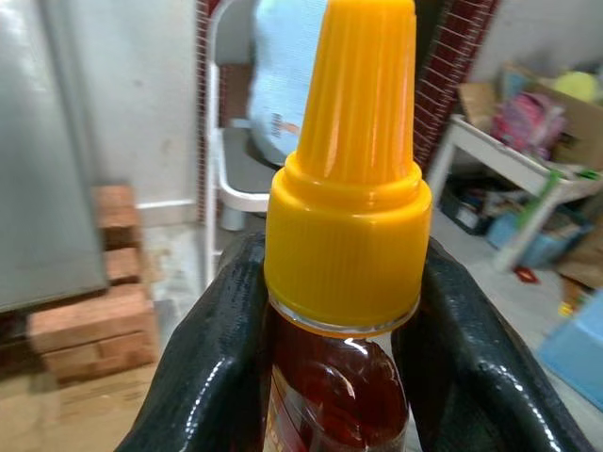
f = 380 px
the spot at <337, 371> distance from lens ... 68 mm.
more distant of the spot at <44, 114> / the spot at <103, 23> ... The spot at <103, 23>.
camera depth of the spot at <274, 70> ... 857 mm.
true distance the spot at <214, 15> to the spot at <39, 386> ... 929 mm.
